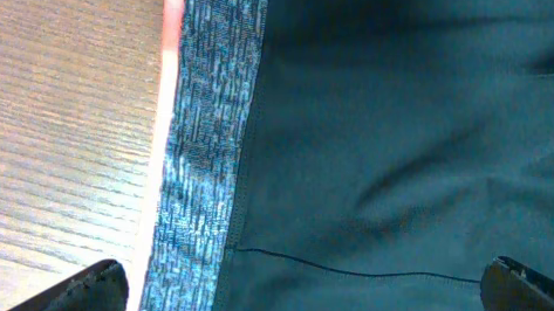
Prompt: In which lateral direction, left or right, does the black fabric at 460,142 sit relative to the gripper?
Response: right

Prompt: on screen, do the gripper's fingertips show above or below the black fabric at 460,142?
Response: below

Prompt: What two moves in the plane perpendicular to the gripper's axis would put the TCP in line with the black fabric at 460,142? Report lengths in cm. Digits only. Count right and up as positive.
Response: 8.9, -2.2

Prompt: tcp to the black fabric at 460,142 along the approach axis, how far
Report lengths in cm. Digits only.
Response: 12.5

